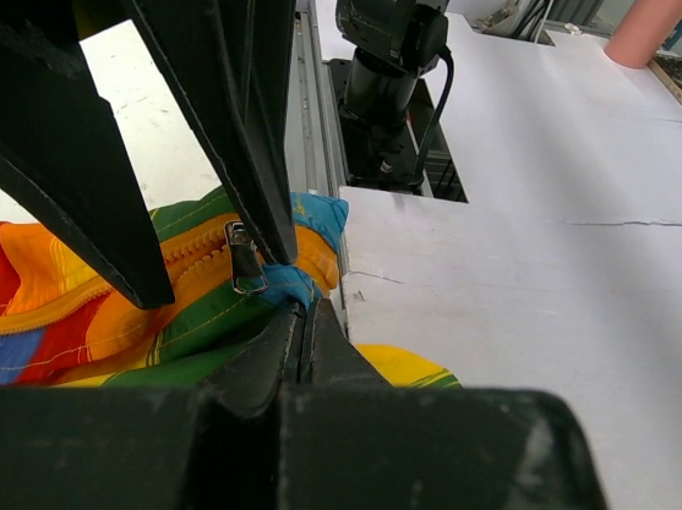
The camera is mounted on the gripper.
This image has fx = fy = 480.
Is the distance from the camera to pixel 634,289 smaller than the distance from the camera to pixel 263,248?
no
Which one is less deep in the scene, pixel 563,103 or pixel 599,354?
pixel 599,354
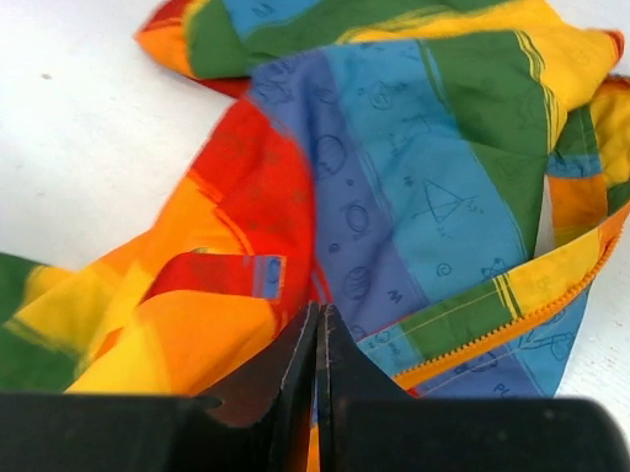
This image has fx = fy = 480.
Which one is less deep in the scene, pixel 607,79 or pixel 415,318?
pixel 415,318
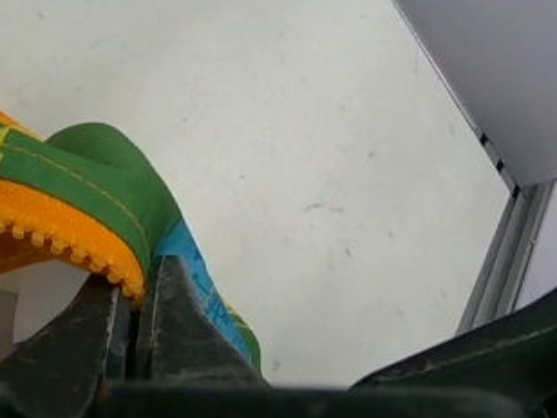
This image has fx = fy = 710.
Which one is less deep in the scene, pixel 205,187 or pixel 418,169?
pixel 205,187
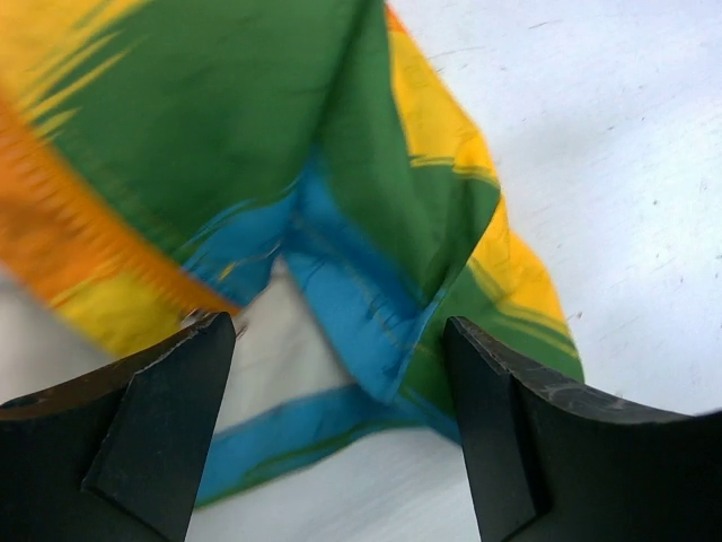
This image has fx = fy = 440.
Which one is less deep in the scene, pixel 480,478 or pixel 529,97?
pixel 480,478
